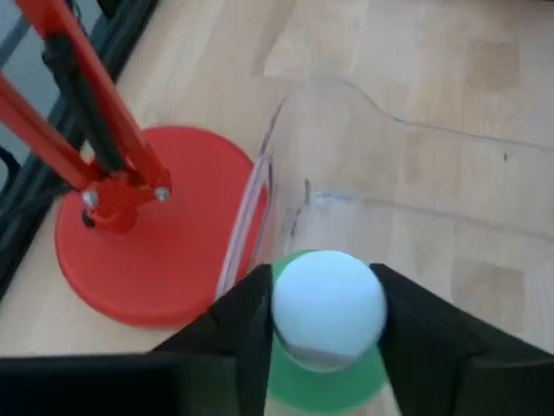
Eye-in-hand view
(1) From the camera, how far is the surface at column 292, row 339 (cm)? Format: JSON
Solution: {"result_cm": 8.1}
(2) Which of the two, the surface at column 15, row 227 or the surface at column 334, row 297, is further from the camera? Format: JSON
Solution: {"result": "surface at column 15, row 227"}
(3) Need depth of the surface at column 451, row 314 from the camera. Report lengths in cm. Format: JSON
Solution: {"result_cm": 7.2}
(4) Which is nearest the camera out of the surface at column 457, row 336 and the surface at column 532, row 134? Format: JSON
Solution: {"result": "surface at column 457, row 336"}
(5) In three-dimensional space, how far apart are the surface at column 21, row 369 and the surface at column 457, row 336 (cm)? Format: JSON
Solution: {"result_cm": 6.3}
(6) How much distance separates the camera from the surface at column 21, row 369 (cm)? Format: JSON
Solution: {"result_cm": 3.6}
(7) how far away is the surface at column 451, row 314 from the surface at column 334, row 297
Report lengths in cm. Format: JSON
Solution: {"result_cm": 2.4}
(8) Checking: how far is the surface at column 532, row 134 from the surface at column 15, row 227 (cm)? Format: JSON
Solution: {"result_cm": 38.7}
